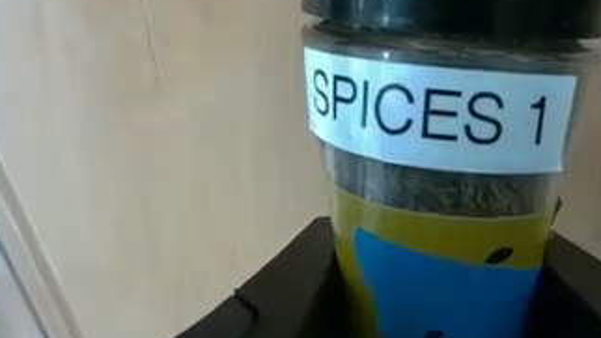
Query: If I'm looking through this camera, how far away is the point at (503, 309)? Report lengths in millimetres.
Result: 76 millimetres.
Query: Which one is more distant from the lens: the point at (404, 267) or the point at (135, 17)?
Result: The point at (135, 17).
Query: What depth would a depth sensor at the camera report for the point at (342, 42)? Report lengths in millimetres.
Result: 71 millimetres.
